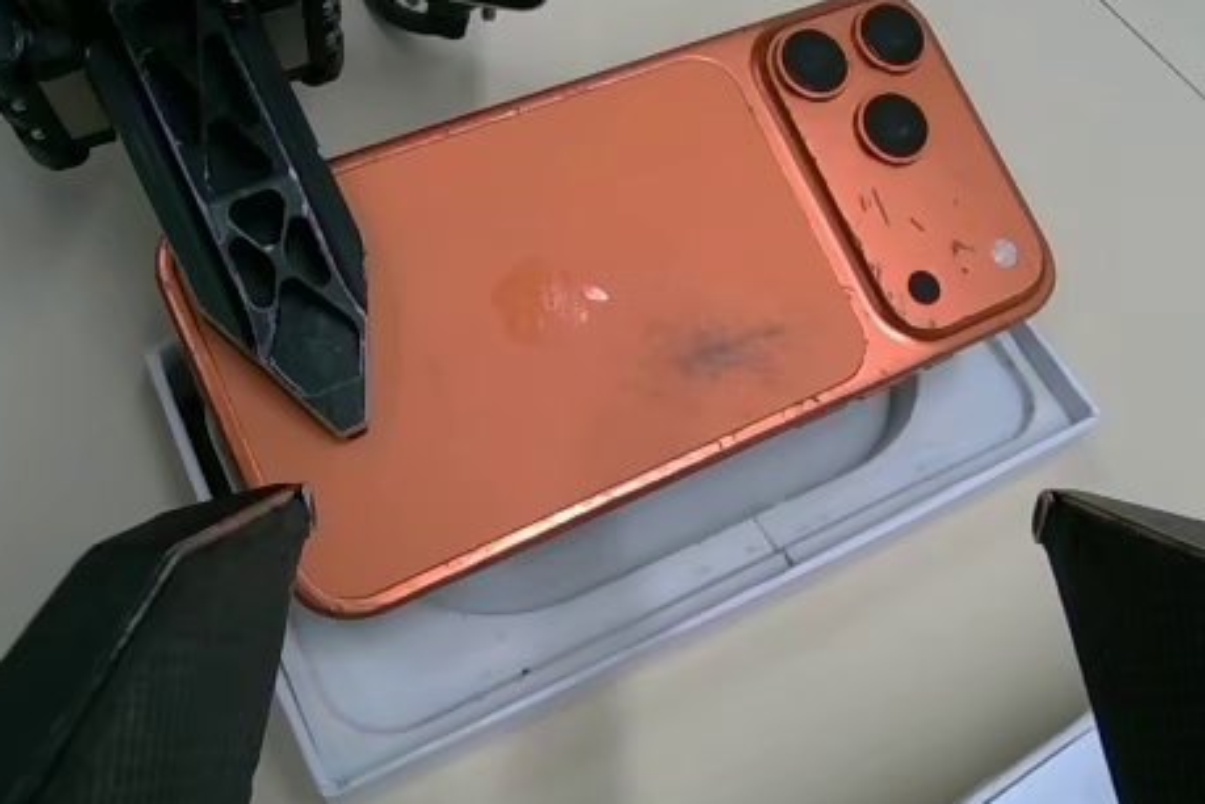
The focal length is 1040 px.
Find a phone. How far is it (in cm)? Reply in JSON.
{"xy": [636, 269], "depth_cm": 20.4}
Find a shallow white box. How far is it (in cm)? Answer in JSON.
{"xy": [381, 694], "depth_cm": 19.4}
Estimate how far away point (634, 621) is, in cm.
20.8
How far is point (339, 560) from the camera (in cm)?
18.0
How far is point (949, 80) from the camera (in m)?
0.230
